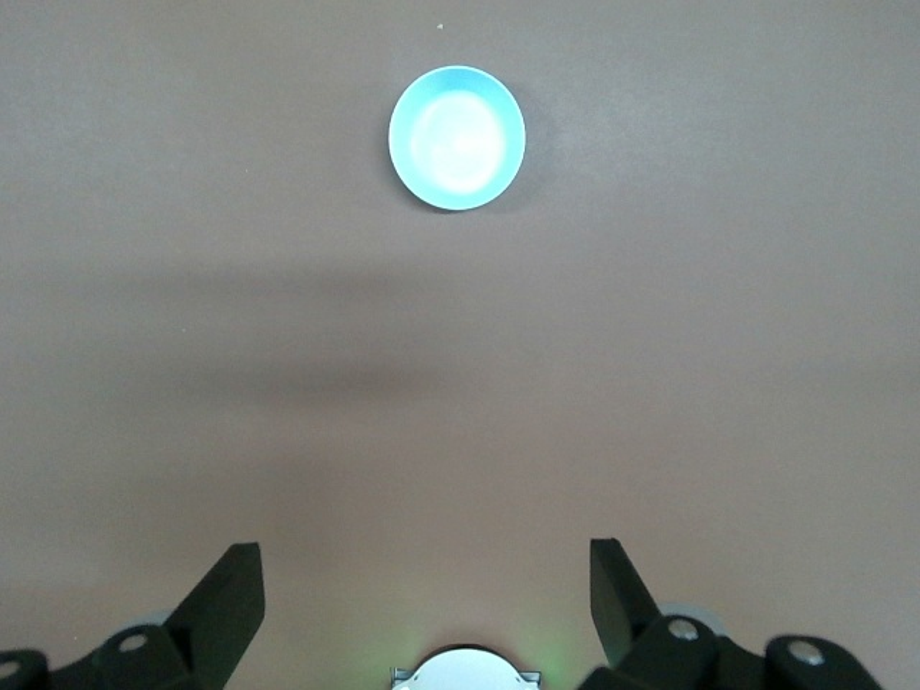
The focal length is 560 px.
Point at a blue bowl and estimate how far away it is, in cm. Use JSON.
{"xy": [457, 141], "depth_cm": 52.5}
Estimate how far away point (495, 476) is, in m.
0.615
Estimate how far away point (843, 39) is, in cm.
49.8
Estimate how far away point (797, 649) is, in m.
0.095
